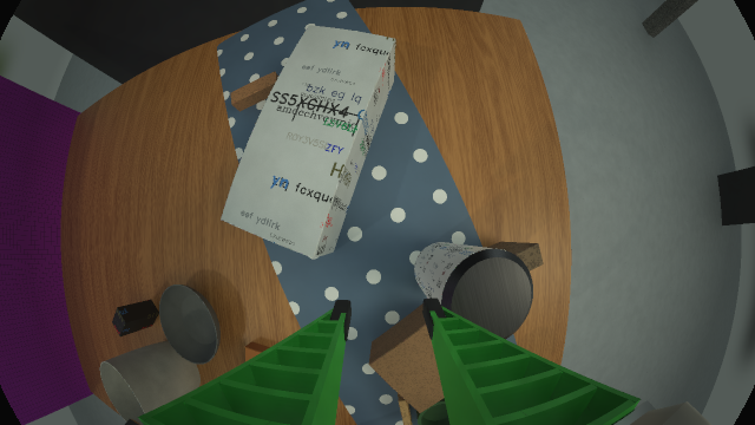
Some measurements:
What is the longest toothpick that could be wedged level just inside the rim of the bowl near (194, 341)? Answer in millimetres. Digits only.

96

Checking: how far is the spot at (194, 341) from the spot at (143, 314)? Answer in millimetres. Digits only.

85

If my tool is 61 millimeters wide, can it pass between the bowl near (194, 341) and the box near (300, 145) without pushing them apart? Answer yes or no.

yes

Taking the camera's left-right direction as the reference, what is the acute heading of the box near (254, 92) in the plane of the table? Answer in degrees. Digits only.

19

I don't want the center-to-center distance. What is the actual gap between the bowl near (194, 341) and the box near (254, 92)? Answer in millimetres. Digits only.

214

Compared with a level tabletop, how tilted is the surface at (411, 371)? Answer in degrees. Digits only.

0

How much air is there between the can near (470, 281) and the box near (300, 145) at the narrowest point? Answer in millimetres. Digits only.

79

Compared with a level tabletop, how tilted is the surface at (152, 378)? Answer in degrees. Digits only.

89

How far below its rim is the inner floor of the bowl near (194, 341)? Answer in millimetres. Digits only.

26

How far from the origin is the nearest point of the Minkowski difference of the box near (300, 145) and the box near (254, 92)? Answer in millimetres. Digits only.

35

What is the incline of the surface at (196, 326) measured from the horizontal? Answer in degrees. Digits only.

0

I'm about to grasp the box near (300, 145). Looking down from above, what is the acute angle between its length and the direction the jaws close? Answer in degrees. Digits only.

71

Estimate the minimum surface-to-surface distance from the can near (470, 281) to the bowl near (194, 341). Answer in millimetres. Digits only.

217

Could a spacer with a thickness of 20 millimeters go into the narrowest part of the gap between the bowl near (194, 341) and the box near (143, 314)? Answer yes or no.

yes

